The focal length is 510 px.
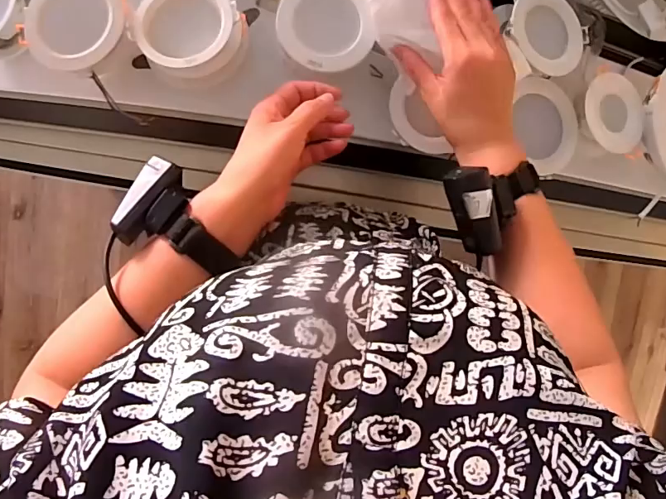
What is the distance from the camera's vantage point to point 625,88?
48.3 cm

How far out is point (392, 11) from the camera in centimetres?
41.7

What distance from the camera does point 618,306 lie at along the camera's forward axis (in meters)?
1.60

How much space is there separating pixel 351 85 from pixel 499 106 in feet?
0.58

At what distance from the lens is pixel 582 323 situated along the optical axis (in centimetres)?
36.5

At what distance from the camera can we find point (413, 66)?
1.387 feet

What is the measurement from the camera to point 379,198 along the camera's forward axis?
2.641ft

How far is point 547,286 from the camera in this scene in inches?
14.85

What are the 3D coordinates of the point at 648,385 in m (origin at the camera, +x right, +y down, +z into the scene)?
(1.259, 0.577, 1.705)

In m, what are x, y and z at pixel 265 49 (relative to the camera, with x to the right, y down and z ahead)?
(-0.066, -0.198, 0.475)

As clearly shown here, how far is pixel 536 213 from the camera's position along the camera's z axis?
15.53 inches

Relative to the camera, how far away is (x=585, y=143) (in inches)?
20.11

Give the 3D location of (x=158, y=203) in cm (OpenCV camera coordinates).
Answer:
(-12.7, -3.2, 35.6)
